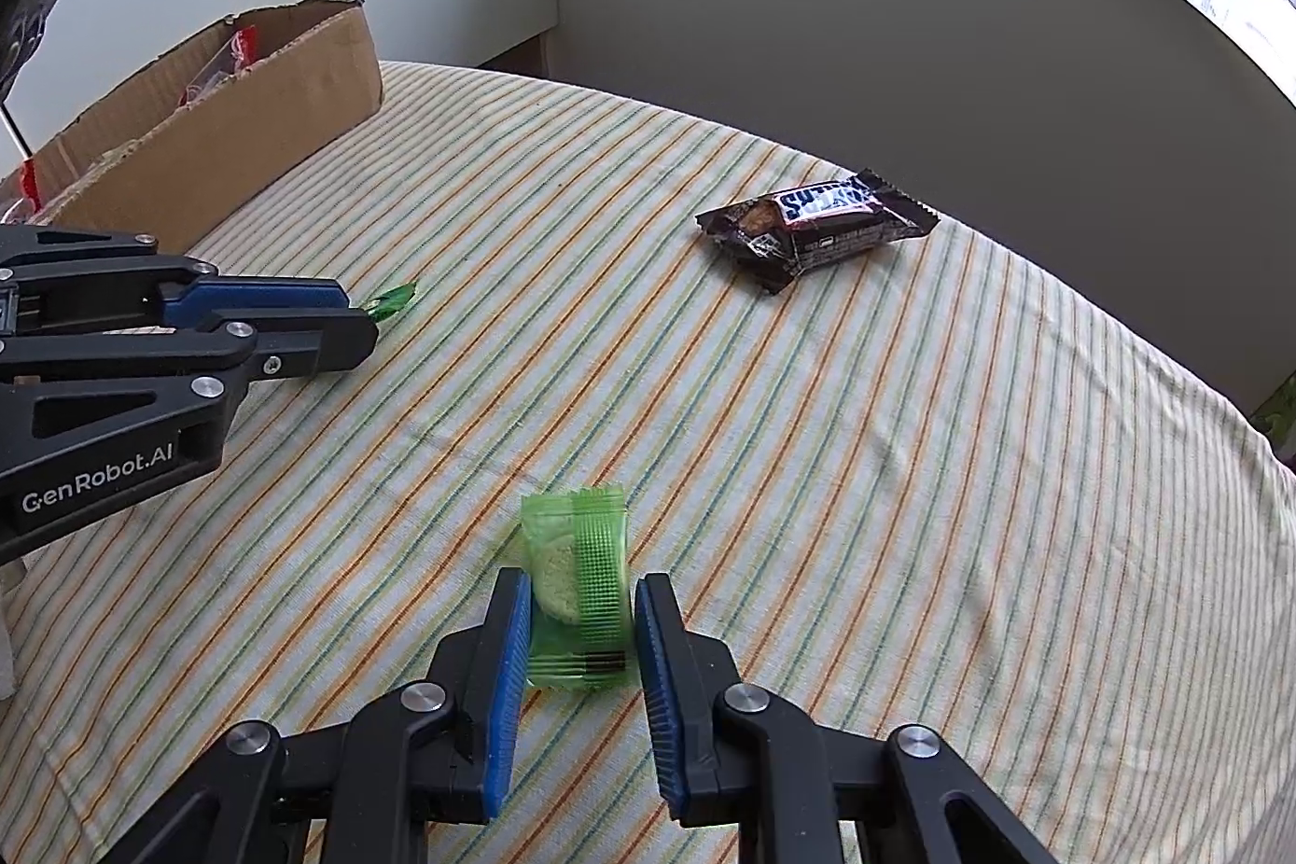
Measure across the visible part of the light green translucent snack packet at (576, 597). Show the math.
Physical size ≈ 4.5 cm
Edges: (572, 491), (581, 688)
Size in pixels = √((581 − 572)² + (688 − 491)²) = 197 px
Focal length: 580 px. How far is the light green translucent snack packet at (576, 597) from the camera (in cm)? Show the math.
Depth = focal length × physical size / size in pixels = 580 × 4.5 / 197 = 13.2 cm
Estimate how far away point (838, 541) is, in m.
0.13
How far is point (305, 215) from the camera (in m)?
0.21
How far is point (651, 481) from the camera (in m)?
0.15
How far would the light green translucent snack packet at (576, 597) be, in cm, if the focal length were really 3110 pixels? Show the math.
Depth = focal length × physical size / size in pixels = 3110 × 4.5 / 197 = 71.0 cm
